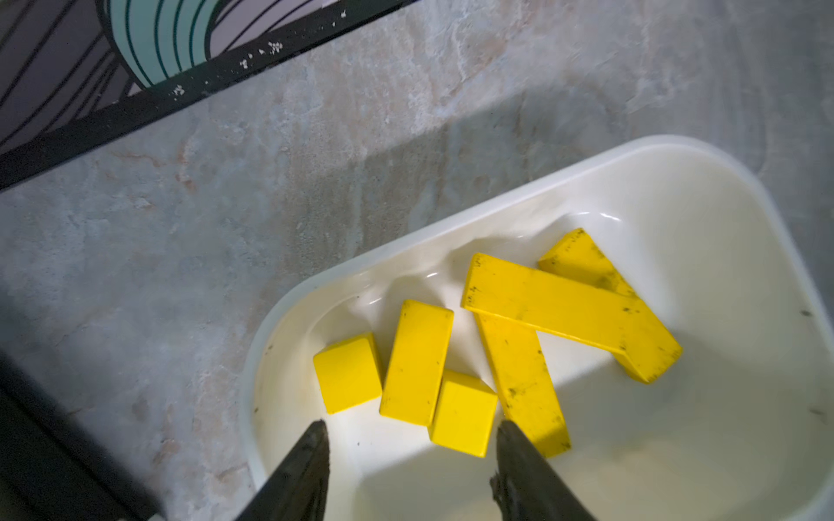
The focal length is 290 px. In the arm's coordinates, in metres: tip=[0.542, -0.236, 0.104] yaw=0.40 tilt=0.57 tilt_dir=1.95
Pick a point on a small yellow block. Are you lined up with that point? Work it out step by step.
Small yellow block: pixel (424, 328)
Where the gripper would land: (410, 380)
Gap right in the image: about 0.008 m
Gap up in the image: about 0.026 m
Image right, in the arm's axes = (cos(yaw), sin(yaw)) = (cos(0.40), sin(0.40)) = (0.921, 0.389)
Image up, in the arm's axes = (-sin(yaw), cos(yaw)) = (-0.389, 0.921)
Move = gap right * image right + gap up * image up = 0.008 * (0.921, 0.389) + 0.026 * (-0.389, 0.921) = (-0.003, 0.027) m
Target = tip + move = (0.542, -0.236) + (-0.003, 0.027) = (0.539, -0.209) m
Length of the move = sqrt((-0.003)^2 + 0.027^2) = 0.027 m
Lined up (within 0.02 m)? 0.027 >= 0.02, so no
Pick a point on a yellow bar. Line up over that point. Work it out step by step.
Yellow bar: pixel (566, 308)
Where the gripper would land: (410, 380)
Gap right in the image: about 0.084 m
Gap up in the image: about 0.035 m
Image right, in the arm's axes = (cos(yaw), sin(yaw)) = (cos(0.40), sin(0.40)) = (0.921, 0.389)
Image up, in the arm's axes = (-sin(yaw), cos(yaw)) = (-0.389, 0.921)
Move = gap right * image right + gap up * image up = 0.084 * (0.921, 0.389) + 0.035 * (-0.389, 0.921) = (0.064, 0.065) m
Target = tip + move = (0.542, -0.236) + (0.064, 0.065) = (0.606, -0.171) m
Length of the move = sqrt(0.064^2 + 0.065^2) = 0.091 m
Lined up before moving (within 0.02 m)? 0.091 >= 0.02, so no
